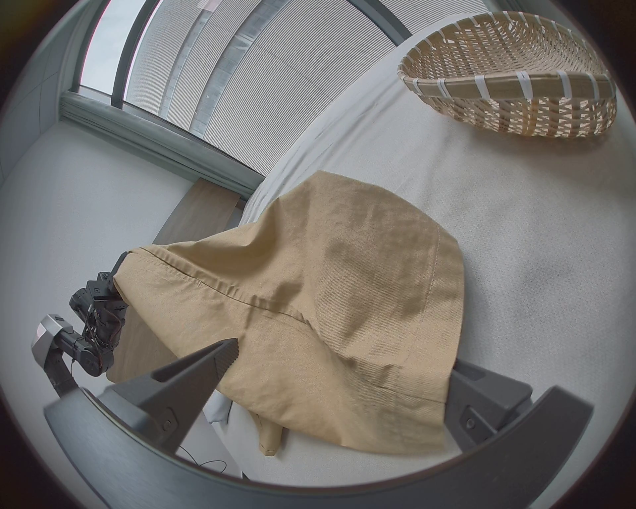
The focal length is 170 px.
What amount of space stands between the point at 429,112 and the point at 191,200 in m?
1.430

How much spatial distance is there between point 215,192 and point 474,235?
5.087ft

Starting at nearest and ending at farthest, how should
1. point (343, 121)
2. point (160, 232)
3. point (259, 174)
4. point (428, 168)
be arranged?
1. point (428, 168)
2. point (343, 121)
3. point (160, 232)
4. point (259, 174)

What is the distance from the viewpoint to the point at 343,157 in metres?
0.325

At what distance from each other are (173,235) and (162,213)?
0.255m

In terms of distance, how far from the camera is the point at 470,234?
0.102m

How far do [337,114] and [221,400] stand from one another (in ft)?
3.068

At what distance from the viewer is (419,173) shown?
6.30 inches

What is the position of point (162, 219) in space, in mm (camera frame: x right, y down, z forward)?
(-1084, -250, 934)

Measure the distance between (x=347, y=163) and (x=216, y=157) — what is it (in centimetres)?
124.2

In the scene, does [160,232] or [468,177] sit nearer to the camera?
[468,177]

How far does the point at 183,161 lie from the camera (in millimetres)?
1012

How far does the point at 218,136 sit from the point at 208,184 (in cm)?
39.7

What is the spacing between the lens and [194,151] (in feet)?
3.189

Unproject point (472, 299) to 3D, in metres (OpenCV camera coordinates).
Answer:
(0.105, 0.030, 0.089)

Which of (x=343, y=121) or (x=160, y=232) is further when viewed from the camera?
(x=160, y=232)

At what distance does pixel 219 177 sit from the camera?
118.5cm

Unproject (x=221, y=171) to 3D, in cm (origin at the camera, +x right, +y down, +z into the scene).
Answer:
(-73.5, -64.0, 114.2)

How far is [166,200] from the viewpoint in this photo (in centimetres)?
99.6

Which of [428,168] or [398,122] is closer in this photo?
[428,168]

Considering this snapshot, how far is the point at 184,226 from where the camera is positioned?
3.176 ft

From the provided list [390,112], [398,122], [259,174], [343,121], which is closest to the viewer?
[398,122]

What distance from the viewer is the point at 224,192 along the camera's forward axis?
1.284 metres
